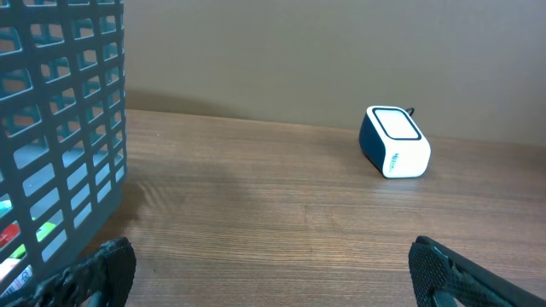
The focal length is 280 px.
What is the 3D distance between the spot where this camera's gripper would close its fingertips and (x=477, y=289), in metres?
0.06

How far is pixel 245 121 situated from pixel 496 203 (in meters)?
0.48

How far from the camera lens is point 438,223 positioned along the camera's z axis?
0.39 m

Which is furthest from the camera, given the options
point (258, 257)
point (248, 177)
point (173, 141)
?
point (173, 141)

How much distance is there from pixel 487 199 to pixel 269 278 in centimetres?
40.0

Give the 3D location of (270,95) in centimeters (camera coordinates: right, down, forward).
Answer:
(-0.6, -13.0, 60.6)

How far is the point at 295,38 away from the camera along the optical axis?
0.55m

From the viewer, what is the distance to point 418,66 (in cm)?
57.6

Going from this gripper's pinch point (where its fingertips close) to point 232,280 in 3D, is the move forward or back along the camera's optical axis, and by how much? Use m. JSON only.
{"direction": "forward", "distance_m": 0.179}

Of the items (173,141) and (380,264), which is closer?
(380,264)

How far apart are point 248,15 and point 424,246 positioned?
1.751 feet

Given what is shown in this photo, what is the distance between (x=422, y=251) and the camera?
8.8cm

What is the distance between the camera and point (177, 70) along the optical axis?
0.57m

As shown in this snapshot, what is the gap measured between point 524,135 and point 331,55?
528 millimetres

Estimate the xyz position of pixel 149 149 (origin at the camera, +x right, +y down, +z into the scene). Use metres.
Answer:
(-0.211, -0.008, 0.470)

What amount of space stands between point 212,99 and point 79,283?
56.8cm

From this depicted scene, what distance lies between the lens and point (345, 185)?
1.449ft

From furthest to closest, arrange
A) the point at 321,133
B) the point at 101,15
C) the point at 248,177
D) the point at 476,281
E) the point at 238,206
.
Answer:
the point at 321,133 → the point at 248,177 → the point at 238,206 → the point at 101,15 → the point at 476,281

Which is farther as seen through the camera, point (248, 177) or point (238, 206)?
point (248, 177)

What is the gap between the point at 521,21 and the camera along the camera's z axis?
533 mm

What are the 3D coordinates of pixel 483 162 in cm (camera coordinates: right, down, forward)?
(43.5, 1.7, 56.8)

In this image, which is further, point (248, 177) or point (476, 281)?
point (248, 177)

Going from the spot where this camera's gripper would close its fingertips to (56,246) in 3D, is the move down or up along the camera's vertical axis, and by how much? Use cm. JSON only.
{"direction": "down", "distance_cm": 4.4}

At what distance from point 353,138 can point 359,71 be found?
0.467 feet

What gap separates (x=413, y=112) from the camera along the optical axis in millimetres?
628

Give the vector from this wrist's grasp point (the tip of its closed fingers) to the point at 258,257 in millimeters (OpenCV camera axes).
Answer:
(-15, 78, 207)

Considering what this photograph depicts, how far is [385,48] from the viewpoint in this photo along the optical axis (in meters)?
0.56
